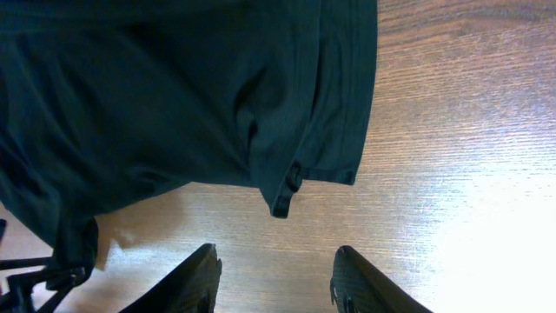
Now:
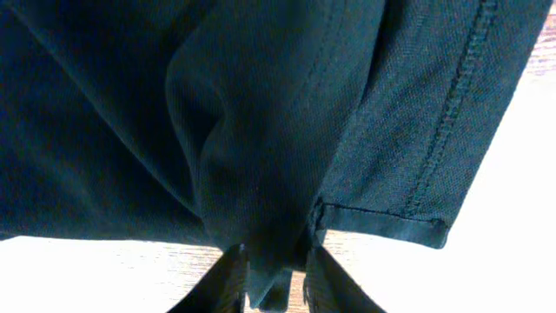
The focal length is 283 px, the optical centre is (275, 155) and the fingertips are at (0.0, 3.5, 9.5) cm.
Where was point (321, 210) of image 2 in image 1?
[299, 168]
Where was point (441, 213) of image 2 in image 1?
[351, 168]
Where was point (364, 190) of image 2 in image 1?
[318, 161]
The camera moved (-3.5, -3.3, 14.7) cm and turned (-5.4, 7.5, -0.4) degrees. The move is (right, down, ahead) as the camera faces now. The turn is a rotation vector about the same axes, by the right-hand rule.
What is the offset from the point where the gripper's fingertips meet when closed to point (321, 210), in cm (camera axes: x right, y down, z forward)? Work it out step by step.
In image 1: (299, 168)
Lens distortion: small
With the camera's turn undone = (299, 168) rotated by (5.4, -7.5, 0.4) degrees = (262, 141)
Parallax in y = 141 - 210 = -69 px
Pixels from centre = 141 - 155 = -14 px
Depth = (focal length · move down - pixels from centre · move ahead) / parallax = (283 · (-3.3) - (-14) · 14.7) / (-69) = (-933.9 - (-205.8)) / (-69) = -728.1 / (-69) = 10.6 cm
Right of the camera = (x - centre x) · depth / focal length = (321 - 275) · 10.6 / 283 = 1.7 cm
Down from the camera = (y - centre y) · depth / focal length = (210 - 155) · 10.6 / 283 = 2.1 cm
Offset = (right, down, depth) - fingertips = (1.7, 2.1, 10.6) - (0.0, 3.5, 9.5) = (1.7, -1.4, 1.1) cm
Would the fingertips close on that exact spot? no
